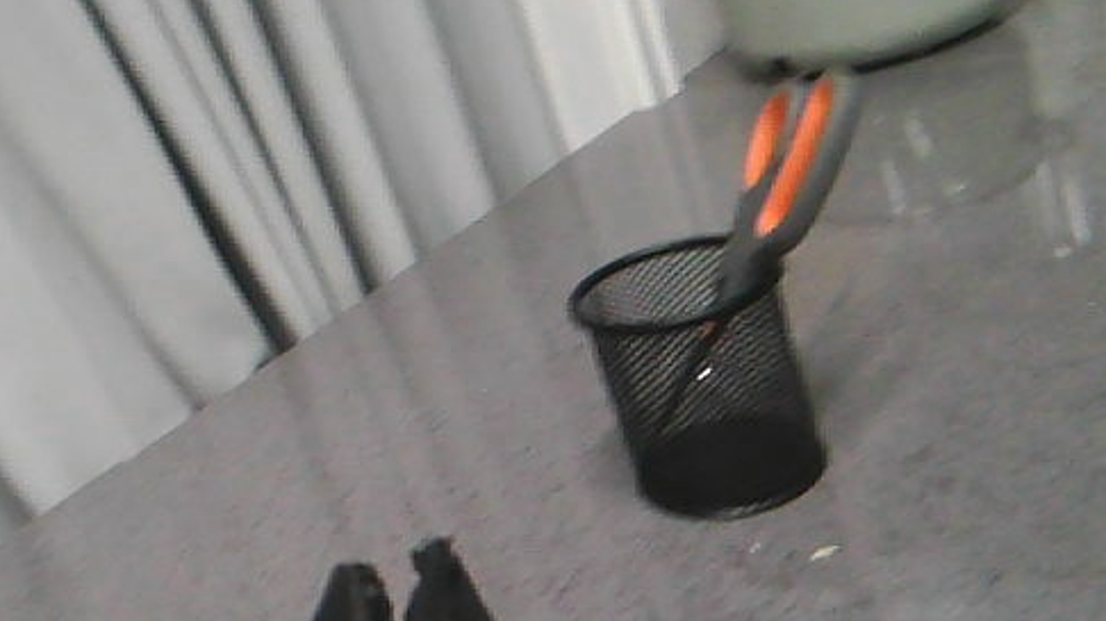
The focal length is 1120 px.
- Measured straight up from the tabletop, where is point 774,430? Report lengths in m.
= 0.030
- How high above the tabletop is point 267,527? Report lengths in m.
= 0.000
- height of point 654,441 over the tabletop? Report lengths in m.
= 0.035
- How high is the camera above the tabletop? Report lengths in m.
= 0.276
